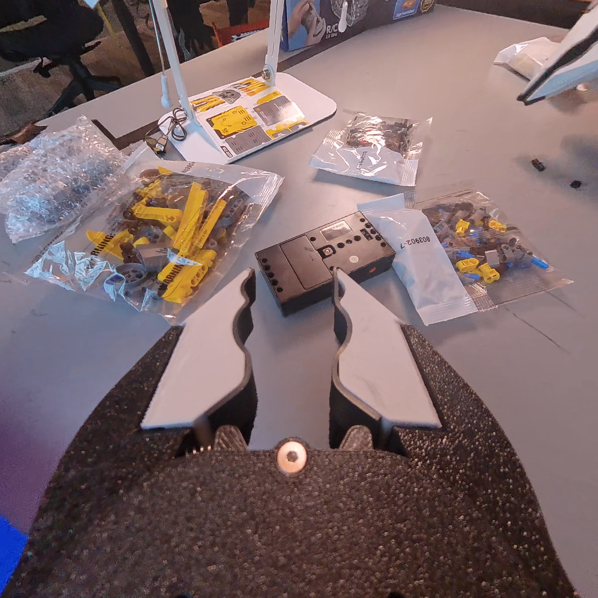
<question>Give me the depth of pixel column 248, row 63. (Unit: mm)</question>
<answer>451</answer>
<question>Which of pixel column 196, row 403 and pixel column 423, row 192 is at the front, depth-wise?</question>
<answer>pixel column 196, row 403</answer>
<question>Give me the range from the camera to pixel column 147, row 273. (Unit: mm)</question>
<answer>213</answer>
<question>Is it the case that pixel column 69, row 63 lies farther from the camera than pixel column 291, row 215? Answer yes or no.</question>
<answer>Yes.</answer>
<question>Tell me if pixel column 493, row 424 is nearer to the camera than 98 millimeters. Answer yes or no.</question>
<answer>Yes.</answer>
